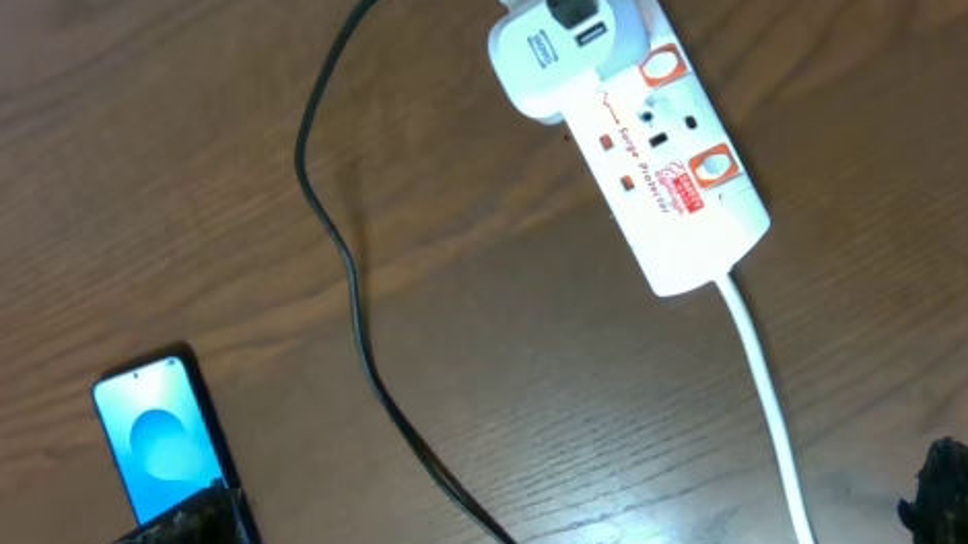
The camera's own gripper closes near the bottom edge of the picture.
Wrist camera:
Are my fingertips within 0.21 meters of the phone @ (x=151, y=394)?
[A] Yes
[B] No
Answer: B
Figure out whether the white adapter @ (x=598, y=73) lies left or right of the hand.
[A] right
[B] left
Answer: A
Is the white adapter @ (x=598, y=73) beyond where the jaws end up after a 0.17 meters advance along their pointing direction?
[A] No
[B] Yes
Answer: B
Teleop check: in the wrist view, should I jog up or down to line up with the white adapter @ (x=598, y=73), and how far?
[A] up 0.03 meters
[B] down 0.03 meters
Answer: A
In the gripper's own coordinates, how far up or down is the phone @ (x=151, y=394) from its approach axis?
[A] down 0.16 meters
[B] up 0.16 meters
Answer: A
